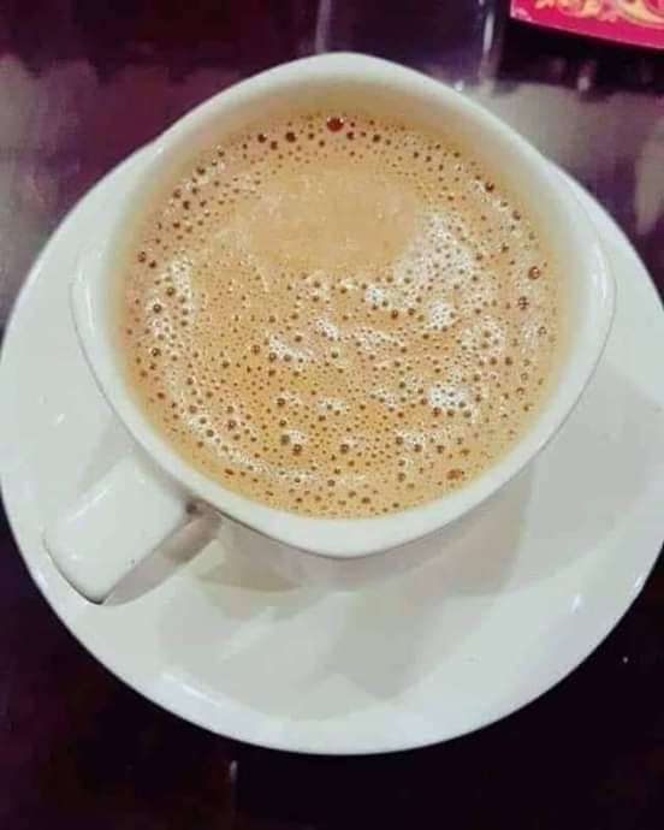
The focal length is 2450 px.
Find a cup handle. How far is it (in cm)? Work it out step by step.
Position in the image: (114, 528)
Endpoints: (63, 575), (165, 480)
Apparent span = √((165 − 63)² + (575 − 480)²) = 139 px
Physical span ≈ 2.3 cm
Depth = focal length × physical span ÷ apparent span = 2450 × 2.3 ÷ 139 = 40.5 cm
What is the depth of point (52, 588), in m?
0.465
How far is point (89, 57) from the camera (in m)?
0.526
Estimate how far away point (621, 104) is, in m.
0.526
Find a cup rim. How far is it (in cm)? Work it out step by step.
Position in the image: (315, 525)
Endpoints: (128, 428), (585, 217)
Apparent span = √((585 − 128)² + (428 − 217)²) = 503 px
Physical span ≈ 8.8 cm
Depth = focal length × physical span ÷ apparent span = 2450 × 8.8 ÷ 503 = 42.9 cm
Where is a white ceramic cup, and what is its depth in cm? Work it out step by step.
Position in the image: (175, 481)
Endpoints: (59, 563), (516, 135)
Apparent span = √((516 − 59)² + (563 − 135)²) = 626 px
Physical span ≈ 11.0 cm
Depth = focal length × physical span ÷ apparent span = 2450 × 11.0 ÷ 626 = 43.1 cm
